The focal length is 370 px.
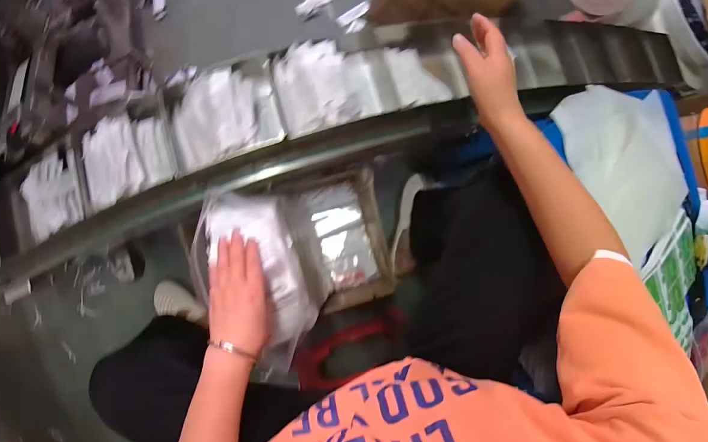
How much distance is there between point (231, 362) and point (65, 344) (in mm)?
760

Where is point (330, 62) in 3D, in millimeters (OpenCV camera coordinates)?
(-32, -208, 451)

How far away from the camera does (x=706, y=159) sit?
1.741 ft

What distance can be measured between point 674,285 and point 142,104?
3.002 ft

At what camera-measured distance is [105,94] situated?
24.55 inches

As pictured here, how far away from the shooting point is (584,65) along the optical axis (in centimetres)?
61.1

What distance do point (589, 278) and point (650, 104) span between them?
0.472 m

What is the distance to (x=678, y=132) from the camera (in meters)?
0.511

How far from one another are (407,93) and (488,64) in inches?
9.07

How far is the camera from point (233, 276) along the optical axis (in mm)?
409

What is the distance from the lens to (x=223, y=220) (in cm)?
46.0

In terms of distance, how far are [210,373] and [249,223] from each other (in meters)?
0.196

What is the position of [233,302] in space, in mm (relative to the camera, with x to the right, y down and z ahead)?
(-135, 88, 388)

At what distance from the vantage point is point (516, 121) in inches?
12.98

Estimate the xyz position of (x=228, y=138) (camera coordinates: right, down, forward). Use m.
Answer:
(-0.161, -0.108, 0.449)

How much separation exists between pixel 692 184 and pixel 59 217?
44.49 inches

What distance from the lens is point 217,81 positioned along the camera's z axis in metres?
0.437

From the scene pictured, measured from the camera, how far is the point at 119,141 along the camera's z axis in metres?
0.412
